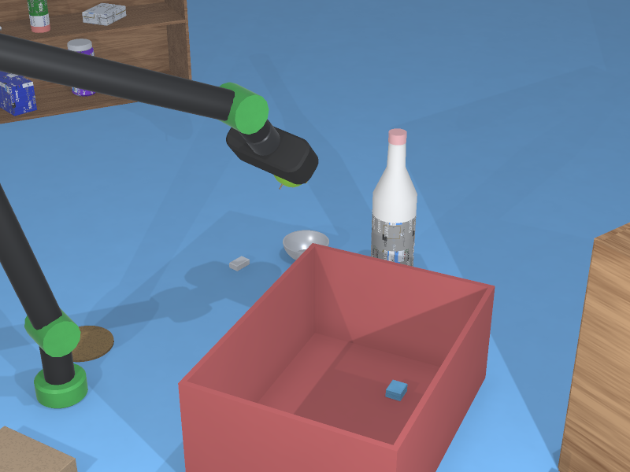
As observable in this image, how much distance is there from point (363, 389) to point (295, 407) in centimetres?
11.2

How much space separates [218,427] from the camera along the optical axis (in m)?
1.274

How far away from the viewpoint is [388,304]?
156.4 centimetres

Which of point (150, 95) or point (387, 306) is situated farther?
point (387, 306)

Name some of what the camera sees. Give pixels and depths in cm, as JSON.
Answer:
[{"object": "block", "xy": [396, 390], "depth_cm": 149.7}, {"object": "bottle", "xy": [394, 207], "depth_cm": 166.9}]

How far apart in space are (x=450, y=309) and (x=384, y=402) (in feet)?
0.567

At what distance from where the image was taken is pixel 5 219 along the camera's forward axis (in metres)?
1.318

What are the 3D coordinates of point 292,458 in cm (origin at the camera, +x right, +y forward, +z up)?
(-2.8, 124.0, -27.8)

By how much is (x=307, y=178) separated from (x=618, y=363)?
55.8cm

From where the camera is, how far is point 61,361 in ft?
4.811

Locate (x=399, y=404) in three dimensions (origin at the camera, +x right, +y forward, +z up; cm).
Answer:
(12.7, 149.3, -25.4)

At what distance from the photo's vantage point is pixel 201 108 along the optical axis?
1.378 metres

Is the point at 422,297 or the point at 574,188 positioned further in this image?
the point at 574,188

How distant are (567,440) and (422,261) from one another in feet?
1.934

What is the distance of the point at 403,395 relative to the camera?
1.507 meters

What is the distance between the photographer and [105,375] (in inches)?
61.43

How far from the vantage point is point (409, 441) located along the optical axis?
1.203 metres

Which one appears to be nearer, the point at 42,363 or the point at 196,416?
the point at 196,416
